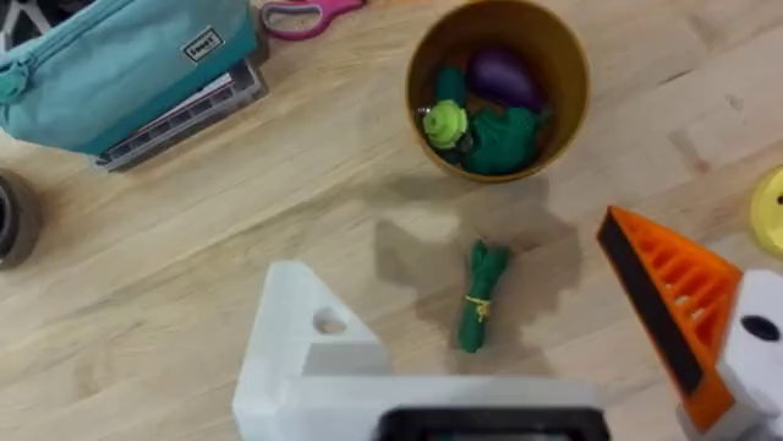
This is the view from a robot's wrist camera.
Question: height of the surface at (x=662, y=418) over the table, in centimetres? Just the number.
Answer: 0.0

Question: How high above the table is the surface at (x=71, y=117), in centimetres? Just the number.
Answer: 10.6

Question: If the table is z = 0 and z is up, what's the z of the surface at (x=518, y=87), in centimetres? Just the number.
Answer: 4.8

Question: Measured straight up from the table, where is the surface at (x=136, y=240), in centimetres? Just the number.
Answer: 0.0

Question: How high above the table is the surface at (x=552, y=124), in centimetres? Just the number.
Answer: 4.2

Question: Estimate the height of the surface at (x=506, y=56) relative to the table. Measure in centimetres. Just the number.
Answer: 5.1

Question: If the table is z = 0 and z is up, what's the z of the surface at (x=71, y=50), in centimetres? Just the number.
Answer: 13.7

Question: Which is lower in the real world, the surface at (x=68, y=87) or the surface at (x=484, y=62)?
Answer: surface at (x=484, y=62)

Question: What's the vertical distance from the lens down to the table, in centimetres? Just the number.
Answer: 44.5

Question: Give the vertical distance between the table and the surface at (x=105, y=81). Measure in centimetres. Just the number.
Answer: 11.3

